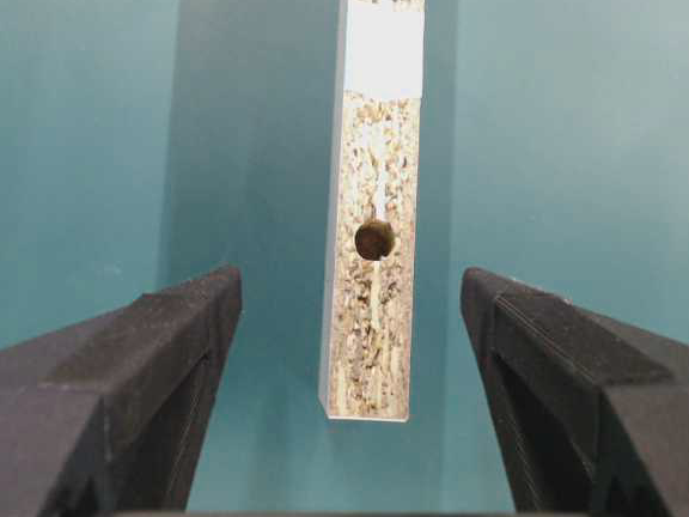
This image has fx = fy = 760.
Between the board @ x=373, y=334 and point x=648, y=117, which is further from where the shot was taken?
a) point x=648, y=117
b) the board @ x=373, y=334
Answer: a
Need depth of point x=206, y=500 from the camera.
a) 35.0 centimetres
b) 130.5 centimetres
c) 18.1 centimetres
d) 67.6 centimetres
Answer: c
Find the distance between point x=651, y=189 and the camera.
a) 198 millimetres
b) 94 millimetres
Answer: a
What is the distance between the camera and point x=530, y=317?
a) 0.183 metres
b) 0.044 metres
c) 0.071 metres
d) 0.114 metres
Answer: d
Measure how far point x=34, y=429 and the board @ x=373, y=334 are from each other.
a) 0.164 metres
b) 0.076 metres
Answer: b
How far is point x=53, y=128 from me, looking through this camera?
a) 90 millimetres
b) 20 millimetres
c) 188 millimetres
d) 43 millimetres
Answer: c
